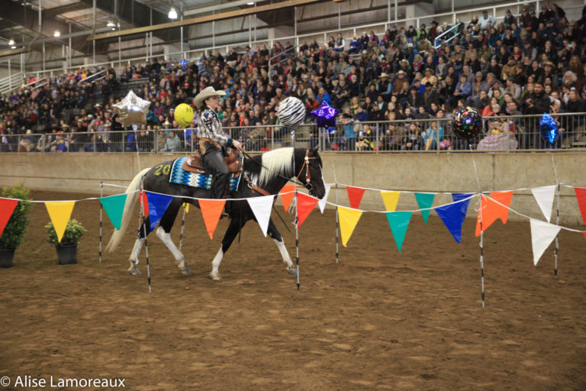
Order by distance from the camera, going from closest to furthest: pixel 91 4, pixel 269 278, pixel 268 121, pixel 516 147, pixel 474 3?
pixel 269 278
pixel 516 147
pixel 268 121
pixel 474 3
pixel 91 4

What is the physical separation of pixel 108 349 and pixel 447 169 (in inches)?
420

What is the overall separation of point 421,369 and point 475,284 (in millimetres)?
3166

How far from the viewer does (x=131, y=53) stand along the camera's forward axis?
115 ft

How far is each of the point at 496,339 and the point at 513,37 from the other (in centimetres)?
1301

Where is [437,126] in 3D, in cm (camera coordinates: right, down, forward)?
(367, -175, 1356)

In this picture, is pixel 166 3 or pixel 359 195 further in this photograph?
pixel 166 3

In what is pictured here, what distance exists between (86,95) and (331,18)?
14.0 meters

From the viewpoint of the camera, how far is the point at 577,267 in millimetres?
8070

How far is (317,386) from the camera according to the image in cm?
399

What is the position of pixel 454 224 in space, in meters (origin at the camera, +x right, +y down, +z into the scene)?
(2.05, 0.36, 6.78)

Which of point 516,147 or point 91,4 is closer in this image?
point 516,147

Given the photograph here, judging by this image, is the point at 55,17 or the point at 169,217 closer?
the point at 169,217

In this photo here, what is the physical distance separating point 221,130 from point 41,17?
32.7 m

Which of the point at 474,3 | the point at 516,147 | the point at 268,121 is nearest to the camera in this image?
the point at 516,147

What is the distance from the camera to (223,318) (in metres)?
5.73

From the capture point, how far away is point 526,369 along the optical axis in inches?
169

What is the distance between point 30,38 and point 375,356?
4167cm

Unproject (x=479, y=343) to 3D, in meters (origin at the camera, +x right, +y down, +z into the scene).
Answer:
(1.72, 1.36, 4.92)

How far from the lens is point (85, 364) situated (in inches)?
172

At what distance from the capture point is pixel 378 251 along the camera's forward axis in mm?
9562

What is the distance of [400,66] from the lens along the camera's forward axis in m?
17.5

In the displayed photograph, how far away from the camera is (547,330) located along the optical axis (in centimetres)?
529
